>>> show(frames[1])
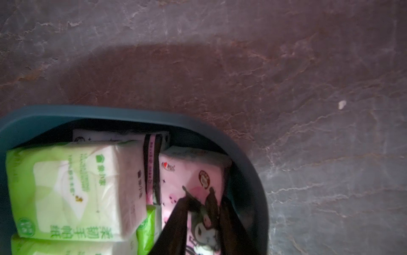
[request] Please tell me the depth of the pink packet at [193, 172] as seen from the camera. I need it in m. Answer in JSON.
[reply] {"result_m": 0.086}
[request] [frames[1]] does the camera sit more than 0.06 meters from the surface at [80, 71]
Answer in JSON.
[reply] {"result": true}
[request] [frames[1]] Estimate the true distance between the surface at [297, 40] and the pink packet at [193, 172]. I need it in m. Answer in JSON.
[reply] {"result_m": 0.131}
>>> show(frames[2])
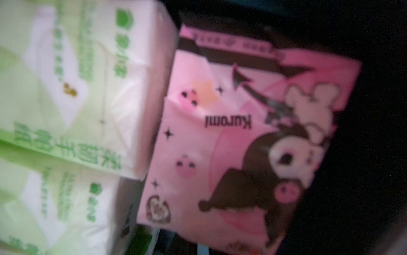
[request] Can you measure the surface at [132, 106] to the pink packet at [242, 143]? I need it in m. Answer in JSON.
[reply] {"result_m": 0.035}
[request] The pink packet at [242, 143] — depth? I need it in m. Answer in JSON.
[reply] {"result_m": 0.046}
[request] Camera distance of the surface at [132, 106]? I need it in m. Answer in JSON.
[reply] {"result_m": 0.042}
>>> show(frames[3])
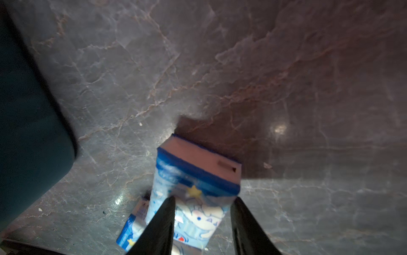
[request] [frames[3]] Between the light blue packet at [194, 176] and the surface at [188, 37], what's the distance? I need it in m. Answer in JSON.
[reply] {"result_m": 0.071}
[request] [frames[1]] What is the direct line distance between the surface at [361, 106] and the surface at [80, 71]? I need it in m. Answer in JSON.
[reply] {"result_m": 0.256}
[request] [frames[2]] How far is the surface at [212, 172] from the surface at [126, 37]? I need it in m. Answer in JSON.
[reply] {"result_m": 0.044}
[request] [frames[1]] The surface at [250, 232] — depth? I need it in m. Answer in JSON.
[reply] {"result_m": 0.083}
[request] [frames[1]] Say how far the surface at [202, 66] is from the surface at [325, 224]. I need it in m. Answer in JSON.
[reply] {"result_m": 0.173}
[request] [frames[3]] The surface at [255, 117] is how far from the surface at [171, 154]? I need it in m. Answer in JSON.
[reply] {"result_m": 0.054}
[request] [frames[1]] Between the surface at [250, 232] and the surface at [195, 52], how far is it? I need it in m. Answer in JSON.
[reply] {"result_m": 0.132}
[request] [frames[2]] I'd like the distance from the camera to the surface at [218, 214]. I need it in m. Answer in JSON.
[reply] {"result_m": 0.049}
